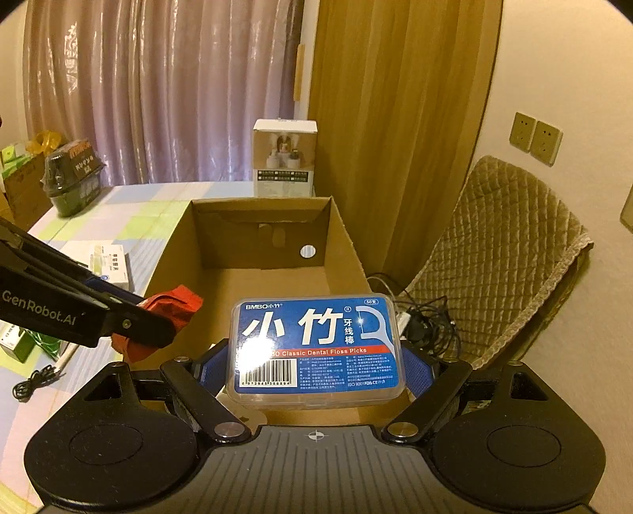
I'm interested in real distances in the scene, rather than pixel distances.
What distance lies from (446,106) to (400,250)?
0.486m

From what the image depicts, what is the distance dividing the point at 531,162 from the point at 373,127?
1.337ft

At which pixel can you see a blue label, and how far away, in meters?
[317, 344], 0.122 meters

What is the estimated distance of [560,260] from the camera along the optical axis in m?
0.397

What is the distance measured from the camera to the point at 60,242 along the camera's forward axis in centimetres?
49.2

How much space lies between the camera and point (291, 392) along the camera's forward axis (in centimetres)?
11.0

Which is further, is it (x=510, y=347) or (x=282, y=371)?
(x=510, y=347)

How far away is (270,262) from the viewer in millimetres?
476

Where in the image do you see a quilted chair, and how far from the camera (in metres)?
[506, 269], 0.552 metres

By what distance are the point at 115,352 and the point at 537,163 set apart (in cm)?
87.4

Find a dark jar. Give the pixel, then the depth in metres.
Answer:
(71, 178), 0.519 metres

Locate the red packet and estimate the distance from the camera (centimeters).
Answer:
(170,312), 16.1 centimeters

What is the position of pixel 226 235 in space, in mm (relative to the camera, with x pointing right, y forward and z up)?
(-134, 435, 59)

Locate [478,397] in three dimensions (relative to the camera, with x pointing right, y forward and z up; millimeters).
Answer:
(50, 75, -38)

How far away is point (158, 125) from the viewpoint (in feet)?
4.266

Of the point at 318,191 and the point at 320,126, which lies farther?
the point at 318,191

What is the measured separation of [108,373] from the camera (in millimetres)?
71

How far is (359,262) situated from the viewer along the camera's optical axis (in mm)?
304

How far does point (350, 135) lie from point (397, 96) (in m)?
0.164

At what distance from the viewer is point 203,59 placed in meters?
1.130

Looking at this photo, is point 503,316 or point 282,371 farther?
point 503,316
